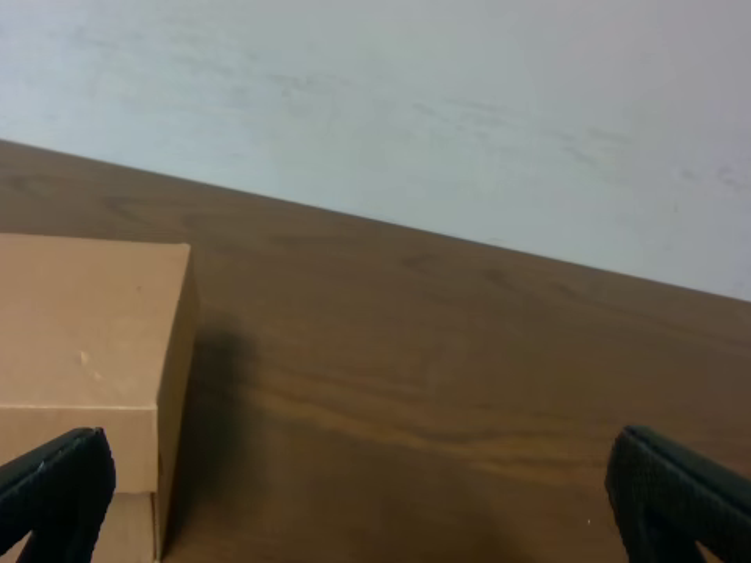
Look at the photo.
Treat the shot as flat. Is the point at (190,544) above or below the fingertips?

The point at (190,544) appears below the fingertips in the shot.

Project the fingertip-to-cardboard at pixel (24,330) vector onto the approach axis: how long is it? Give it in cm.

10.6 cm ahead.

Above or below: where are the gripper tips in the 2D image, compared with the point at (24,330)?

The gripper tips appear below the point at (24,330) in the 2D image.

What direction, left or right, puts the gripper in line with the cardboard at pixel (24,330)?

Left, no doubt.

